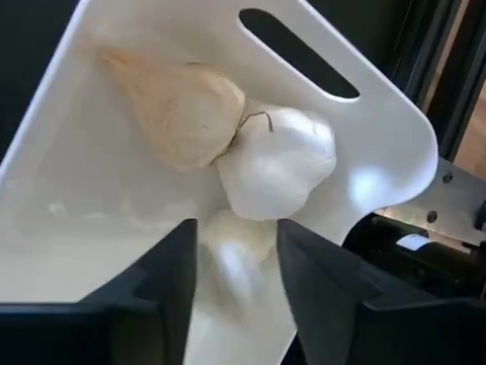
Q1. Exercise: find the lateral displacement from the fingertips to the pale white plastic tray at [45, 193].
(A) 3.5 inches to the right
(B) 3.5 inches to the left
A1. (B) 3.5 inches to the left

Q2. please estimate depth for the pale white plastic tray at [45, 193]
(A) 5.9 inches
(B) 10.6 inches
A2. (A) 5.9 inches

